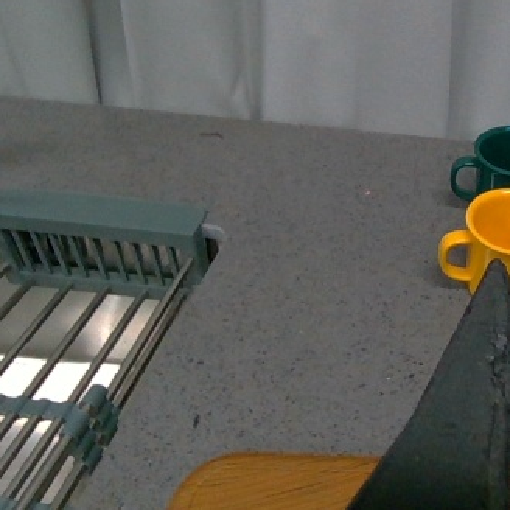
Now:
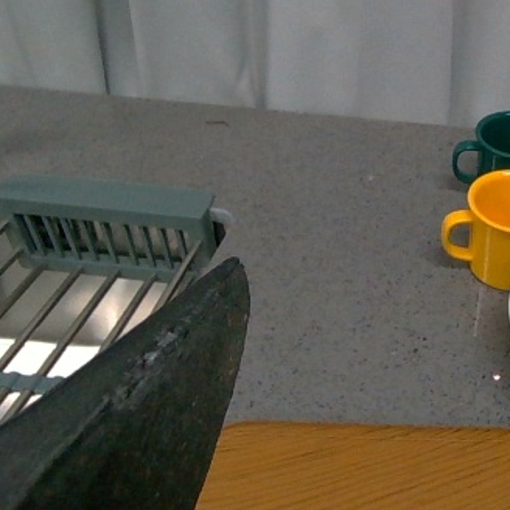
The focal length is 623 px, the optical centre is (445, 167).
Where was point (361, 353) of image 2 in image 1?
[355, 379]
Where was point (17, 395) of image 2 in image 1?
[1, 418]
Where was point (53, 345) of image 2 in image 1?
[42, 362]
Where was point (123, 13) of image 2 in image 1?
[116, 22]
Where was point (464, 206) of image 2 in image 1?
[462, 225]
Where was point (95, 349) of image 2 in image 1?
[85, 366]
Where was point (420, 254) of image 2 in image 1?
[417, 273]
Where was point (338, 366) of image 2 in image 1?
[331, 392]
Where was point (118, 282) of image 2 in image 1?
[109, 298]
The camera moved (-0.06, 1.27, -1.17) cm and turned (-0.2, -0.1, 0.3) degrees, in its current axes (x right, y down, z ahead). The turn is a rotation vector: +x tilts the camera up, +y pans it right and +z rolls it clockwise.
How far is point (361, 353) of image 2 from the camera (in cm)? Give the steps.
Match in image 1: (355, 379)
Lens distortion: small
With the camera's turn undone = (355, 379) rotated by (0.2, 0.1, -0.3) degrees = (357, 377)
Parallax in y = 377 − 353 = 24 px
Pixels from centre = 377 − 167 = 210 px
Depth = (focal length × move down − pixels from centre × move ahead) ÷ parallax = (623 × 1.27 − 210 × (-1.17)) ÷ 24 = (791.21 − (-245.7)) ÷ 24 = 1036.91 ÷ 24 = 43.2 cm
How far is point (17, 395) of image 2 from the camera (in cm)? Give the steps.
Match in image 1: (1, 418)
Lens distortion: too large to triangulate
Depth by eye ≈ 45.5 cm
